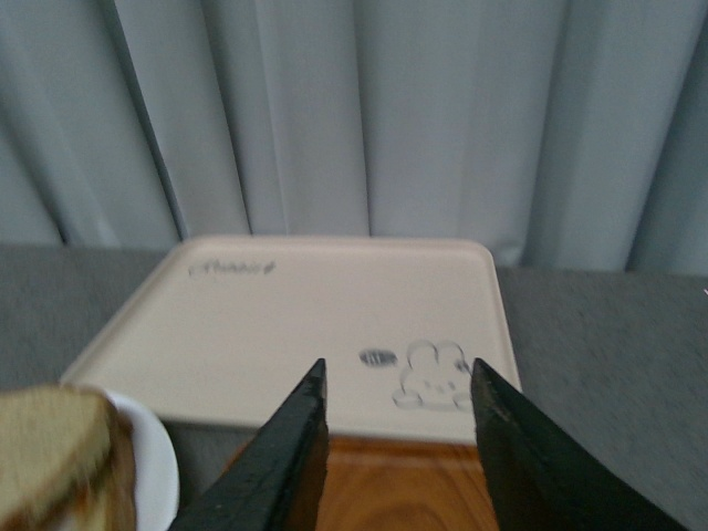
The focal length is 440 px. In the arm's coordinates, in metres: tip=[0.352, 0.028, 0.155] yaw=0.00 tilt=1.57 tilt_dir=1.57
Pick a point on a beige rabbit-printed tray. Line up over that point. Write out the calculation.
Beige rabbit-printed tray: at (235, 315)
Spot straight below the gripper: below the image
Gap right in the image ≈ -0.147 m
Gap up in the image ≈ 0.285 m
Image right, in the arm's axes = (cos(yaw), sin(yaw)) = (cos(0.00), sin(0.00)) = (1.000, 0.000)
Image up, in the arm's axes = (-sin(yaw), cos(yaw)) = (0.000, 1.000)
Move = gap right * image right + gap up * image up = -0.147 * (1.000, 0.000) + 0.285 * (0.000, 1.000) = (-0.147, 0.285) m
Target = tip + move = (0.352, 0.028) + (-0.147, 0.285) = (0.205, 0.313) m
Length of the move = sqrt((-0.147)^2 + 0.285^2) = 0.321 m
Lined up before the move (within 0.02 m)? 0.321 >= 0.02, so no
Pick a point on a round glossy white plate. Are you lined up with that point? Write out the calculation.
Round glossy white plate: at (156, 461)
Spot straight below the gripper: below the image
Gap right in the image ≈ -0.148 m
Gap up in the image ≈ 0.101 m
Image right, in the arm's axes = (cos(yaw), sin(yaw)) = (cos(0.00), sin(0.00)) = (1.000, 0.000)
Image up, in the arm's axes = (-sin(yaw), cos(yaw)) = (0.000, 1.000)
Move = gap right * image right + gap up * image up = -0.148 * (1.000, 0.000) + 0.101 * (0.000, 1.000) = (-0.148, 0.101) m
Target = tip + move = (0.352, 0.028) + (-0.148, 0.101) = (0.204, 0.129) m
Length of the move = sqrt((-0.148)^2 + 0.101^2) = 0.179 m
Lined up (within 0.02 m)? 0.179 >= 0.02, so no
